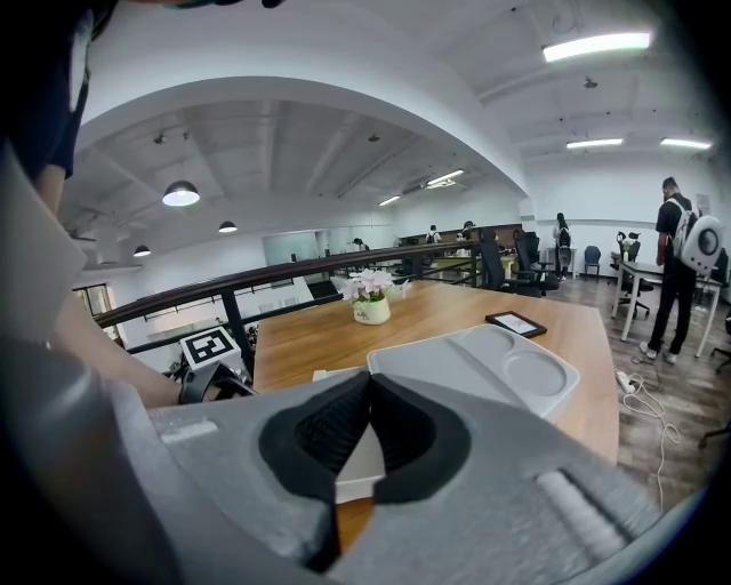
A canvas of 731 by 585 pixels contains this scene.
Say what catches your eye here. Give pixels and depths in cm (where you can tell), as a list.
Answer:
- box (481, 367): 20.0 cm
- drawer (363, 457)

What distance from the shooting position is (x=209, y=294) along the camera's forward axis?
0.634 meters

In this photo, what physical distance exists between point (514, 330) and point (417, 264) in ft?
3.395

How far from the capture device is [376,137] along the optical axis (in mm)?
2394

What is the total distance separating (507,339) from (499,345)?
2.7 cm

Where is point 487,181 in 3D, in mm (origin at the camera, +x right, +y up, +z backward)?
(3748, 3408, -4272)

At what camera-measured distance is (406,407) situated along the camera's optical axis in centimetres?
6.9

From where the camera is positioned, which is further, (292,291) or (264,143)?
(292,291)

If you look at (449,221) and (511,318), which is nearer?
(511,318)

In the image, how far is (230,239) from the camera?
4358 millimetres

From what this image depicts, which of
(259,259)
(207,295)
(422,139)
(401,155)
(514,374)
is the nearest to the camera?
(514,374)

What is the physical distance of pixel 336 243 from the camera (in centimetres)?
565.4

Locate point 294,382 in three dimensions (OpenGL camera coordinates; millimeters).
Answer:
(-157, -198, -326)

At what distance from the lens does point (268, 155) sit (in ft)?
9.692

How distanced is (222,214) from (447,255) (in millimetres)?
6122

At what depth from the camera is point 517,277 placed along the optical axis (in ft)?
5.931

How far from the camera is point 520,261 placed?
6.072 ft

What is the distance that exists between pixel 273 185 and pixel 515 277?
6.047 metres
